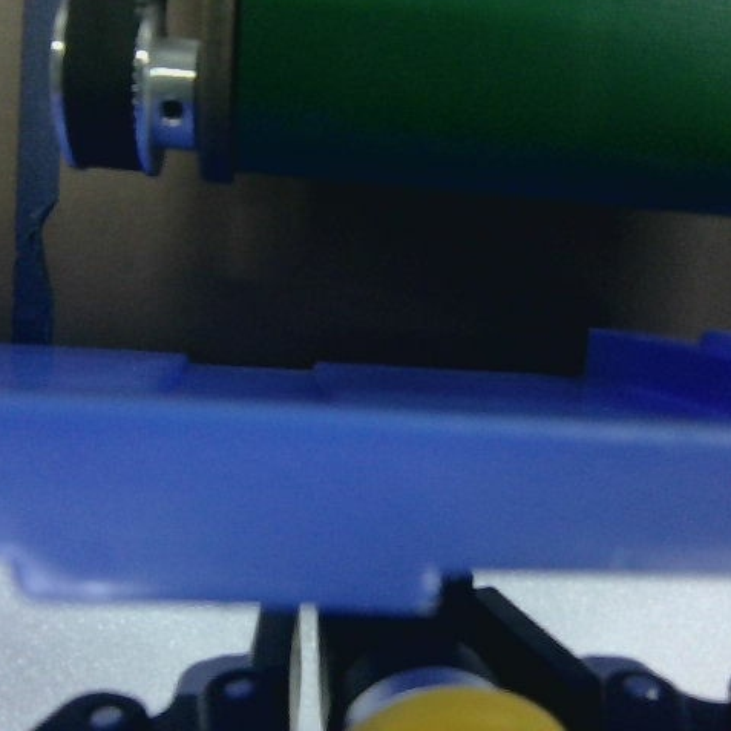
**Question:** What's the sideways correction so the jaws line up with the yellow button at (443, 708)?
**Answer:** 3 mm to the right.

